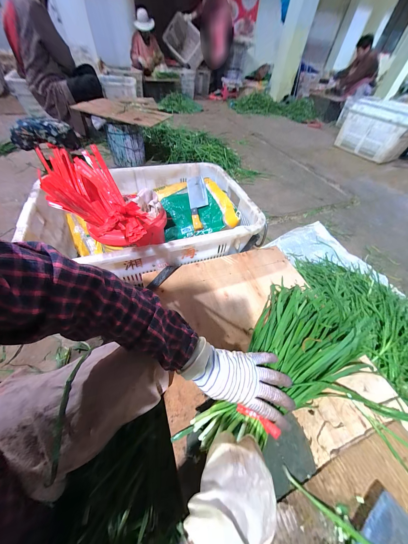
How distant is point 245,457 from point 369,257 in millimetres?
1127

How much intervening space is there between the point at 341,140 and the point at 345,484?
2.45 metres

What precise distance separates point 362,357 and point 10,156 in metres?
2.14

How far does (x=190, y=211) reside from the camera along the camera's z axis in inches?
25.19

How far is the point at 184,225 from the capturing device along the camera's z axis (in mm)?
676

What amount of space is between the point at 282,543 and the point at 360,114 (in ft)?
8.36

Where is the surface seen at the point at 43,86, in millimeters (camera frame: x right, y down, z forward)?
(-1115, -1293, 1304)

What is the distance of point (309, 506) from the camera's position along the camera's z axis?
0.28m

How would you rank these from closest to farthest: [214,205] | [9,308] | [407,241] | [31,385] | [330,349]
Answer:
[9,308] < [31,385] < [330,349] < [214,205] < [407,241]

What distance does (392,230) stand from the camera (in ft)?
3.63

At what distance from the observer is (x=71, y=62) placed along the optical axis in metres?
1.32

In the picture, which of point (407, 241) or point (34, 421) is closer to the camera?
point (34, 421)

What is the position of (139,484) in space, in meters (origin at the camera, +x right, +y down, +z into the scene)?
(-0.117, 0.384, 0.338)

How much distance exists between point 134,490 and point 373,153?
256.9cm

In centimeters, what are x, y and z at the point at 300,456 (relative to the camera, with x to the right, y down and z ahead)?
(16.5, 31.5, 31.9)

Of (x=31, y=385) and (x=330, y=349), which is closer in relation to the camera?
(x=31, y=385)

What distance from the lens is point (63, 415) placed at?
11.04 inches

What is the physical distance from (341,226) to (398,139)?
1.18 metres

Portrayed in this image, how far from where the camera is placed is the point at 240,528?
17.7cm

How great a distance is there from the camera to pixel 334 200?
4.244ft

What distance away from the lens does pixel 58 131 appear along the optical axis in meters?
1.13

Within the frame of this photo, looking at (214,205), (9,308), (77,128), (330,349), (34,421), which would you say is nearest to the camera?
(9,308)

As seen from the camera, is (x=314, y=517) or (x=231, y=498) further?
(x=314, y=517)
